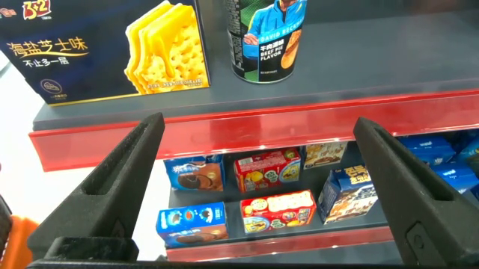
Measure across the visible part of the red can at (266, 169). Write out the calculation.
Physical size ~ 16.1 cm
Opposite edges: (236, 176), (300, 162)
Size in the image = sqrt((300 - 236)**2 + (176 - 162)**2) = 66 px
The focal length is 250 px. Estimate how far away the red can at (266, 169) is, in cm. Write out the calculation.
Depth = focal length * physical size / size in the image = 250 * 16.1 / 66 = 61.0 cm
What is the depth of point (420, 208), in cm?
7.9
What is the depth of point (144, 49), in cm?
23.1
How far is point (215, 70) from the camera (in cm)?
29.1
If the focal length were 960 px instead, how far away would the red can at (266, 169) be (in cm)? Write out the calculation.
Depth = focal length * physical size / size in the image = 960 * 16.1 / 66 = 234.2 cm
